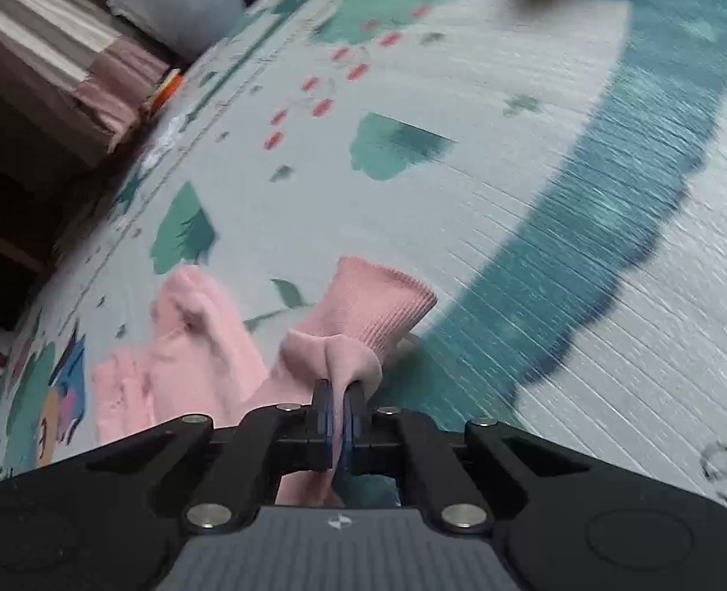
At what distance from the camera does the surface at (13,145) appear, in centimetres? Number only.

107.4

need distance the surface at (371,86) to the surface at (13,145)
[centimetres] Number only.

144.9

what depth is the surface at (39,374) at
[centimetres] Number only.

64.2

